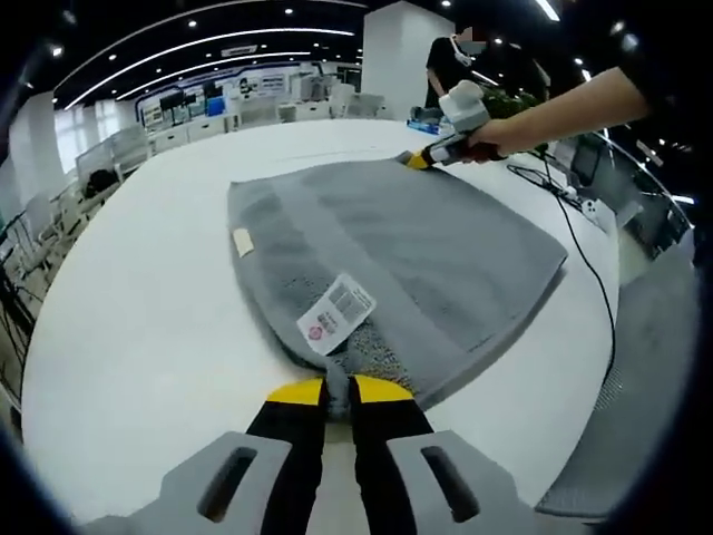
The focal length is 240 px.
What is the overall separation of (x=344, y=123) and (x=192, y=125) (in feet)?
6.720

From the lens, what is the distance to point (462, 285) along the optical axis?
0.166 m

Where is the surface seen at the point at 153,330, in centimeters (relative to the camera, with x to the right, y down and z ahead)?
(-15.2, 4.6, 13.2)

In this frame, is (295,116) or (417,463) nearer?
(417,463)

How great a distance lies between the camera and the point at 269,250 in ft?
0.606

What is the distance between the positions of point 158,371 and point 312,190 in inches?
9.92

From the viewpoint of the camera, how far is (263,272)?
16.9cm

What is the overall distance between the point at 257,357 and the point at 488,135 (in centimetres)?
38.4

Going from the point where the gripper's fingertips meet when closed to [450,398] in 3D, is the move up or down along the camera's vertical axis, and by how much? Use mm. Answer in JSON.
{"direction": "down", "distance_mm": 24}

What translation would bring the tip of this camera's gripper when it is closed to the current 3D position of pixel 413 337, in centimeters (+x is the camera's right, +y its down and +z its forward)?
(4.1, -1.2, 0.8)

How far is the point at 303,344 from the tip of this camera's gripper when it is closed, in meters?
0.026

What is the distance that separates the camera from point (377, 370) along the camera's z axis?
0.384 feet

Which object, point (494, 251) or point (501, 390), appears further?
point (494, 251)

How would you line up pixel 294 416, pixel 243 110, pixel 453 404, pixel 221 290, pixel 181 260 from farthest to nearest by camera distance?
pixel 243 110
pixel 181 260
pixel 221 290
pixel 453 404
pixel 294 416

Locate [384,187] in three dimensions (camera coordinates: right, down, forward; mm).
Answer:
(47, -111, 299)

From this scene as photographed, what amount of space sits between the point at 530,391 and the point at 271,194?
1.042 feet

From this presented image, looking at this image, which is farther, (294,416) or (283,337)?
(283,337)

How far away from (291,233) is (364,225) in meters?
0.068

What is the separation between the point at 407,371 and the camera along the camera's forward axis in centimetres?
11.6

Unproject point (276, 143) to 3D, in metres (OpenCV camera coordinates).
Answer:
(-0.191, -0.337, 0.538)

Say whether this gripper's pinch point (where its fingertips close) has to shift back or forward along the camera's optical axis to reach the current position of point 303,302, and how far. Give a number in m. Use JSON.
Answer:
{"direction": "forward", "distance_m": 0.025}

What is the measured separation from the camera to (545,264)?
0.625 feet

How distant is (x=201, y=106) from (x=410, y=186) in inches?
236.61

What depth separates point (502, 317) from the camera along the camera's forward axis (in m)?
0.147

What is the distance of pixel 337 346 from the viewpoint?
0.128m

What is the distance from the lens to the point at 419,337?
5.22 inches

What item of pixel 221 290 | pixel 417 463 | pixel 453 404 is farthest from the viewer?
pixel 221 290
